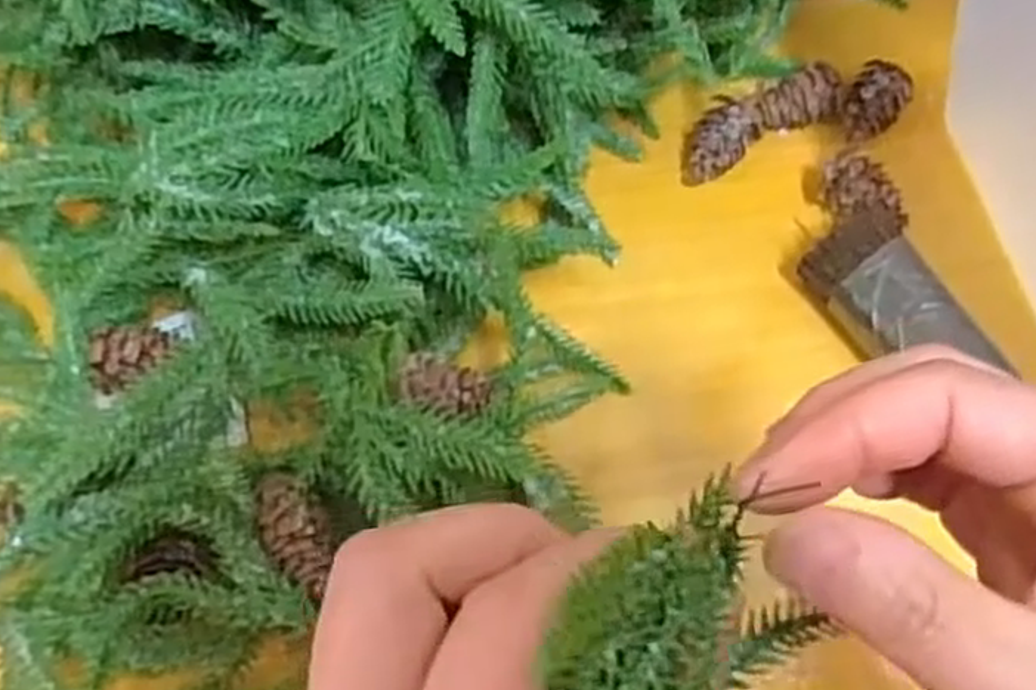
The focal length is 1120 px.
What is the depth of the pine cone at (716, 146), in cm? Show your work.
Endpoints: (754, 106), (681, 180)
Physical size ≈ 3.9 cm
Size in the image = √((754 - 681)² + (180 - 106)²) = 104 px
Distance = focal length × physical size / size in the image = 1120 × 3.9 / 104 = 42.0 cm
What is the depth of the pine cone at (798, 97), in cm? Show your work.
Endpoints: (752, 97), (841, 96)
Physical size ≈ 3.4 cm
Size in the image = √((841 - 752)² + (97 - 96)²) = 89 px
Distance = focal length × physical size / size in the image = 1120 × 3.4 / 89 = 42.8 cm
